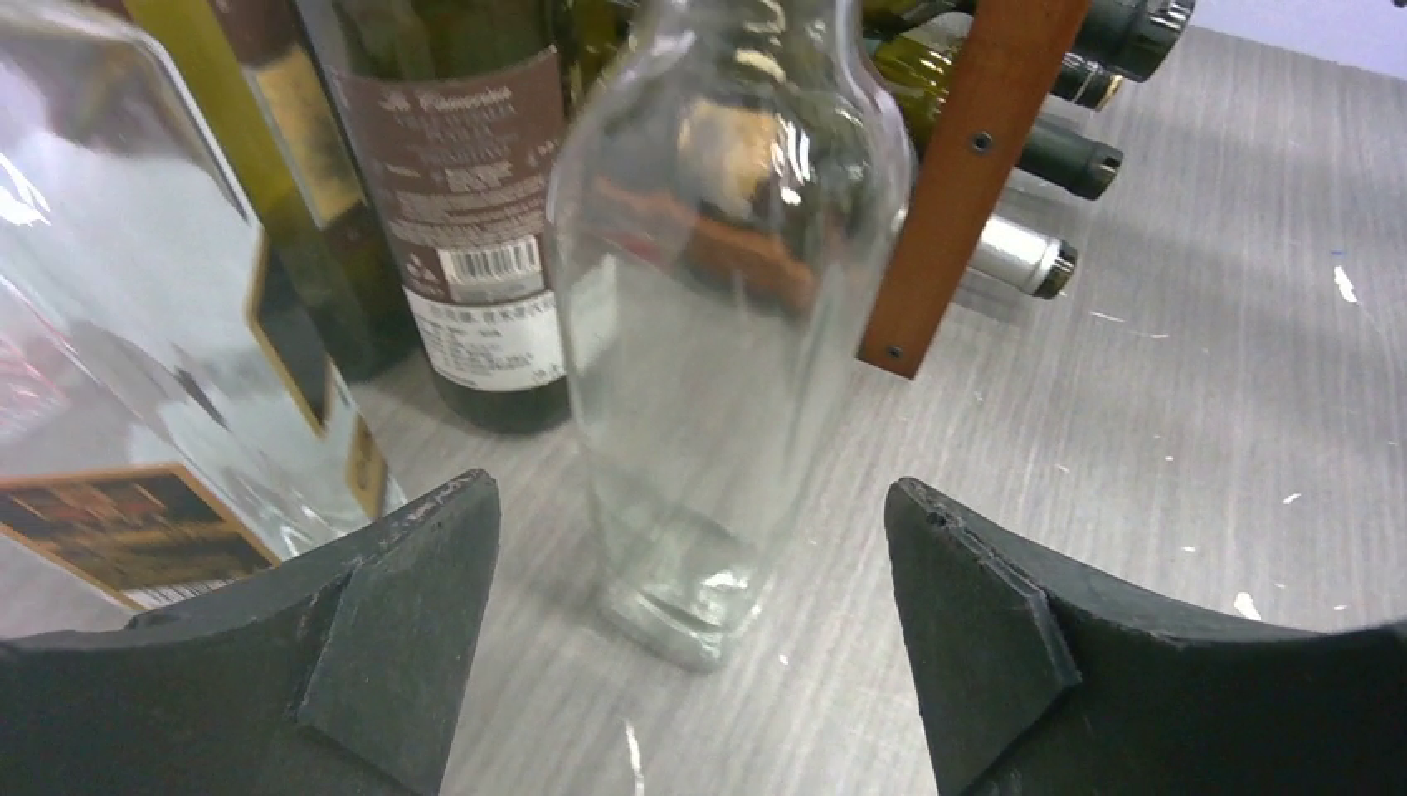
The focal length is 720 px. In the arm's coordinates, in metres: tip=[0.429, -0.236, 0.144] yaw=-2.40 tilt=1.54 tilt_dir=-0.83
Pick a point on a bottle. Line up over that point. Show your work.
Bottle: at (452, 75)
Spot straight below the gripper: (689, 681)
Error right in the image ≈ -0.061 m
Error up in the image ≈ 0.094 m
Image right, in the arm's axes = (cos(yaw), sin(yaw)) = (cos(-2.40), sin(-2.40)) = (-0.737, -0.675)
Image up, in the arm's axes = (-sin(yaw), cos(yaw)) = (0.675, -0.737)
Move = error right × image right + error up × image up = -0.061 × (-0.737, -0.675) + 0.094 × (0.675, -0.737) = (0.108, -0.028) m
New position = tip + move = (0.429, -0.236) + (0.108, -0.028) = (0.537, -0.264) m
Length of the move = √(0.108² + (-0.028)²) = 0.112 m
Lined up before the move (within 0.02 m)? 0.112 ≥ 0.02, so no
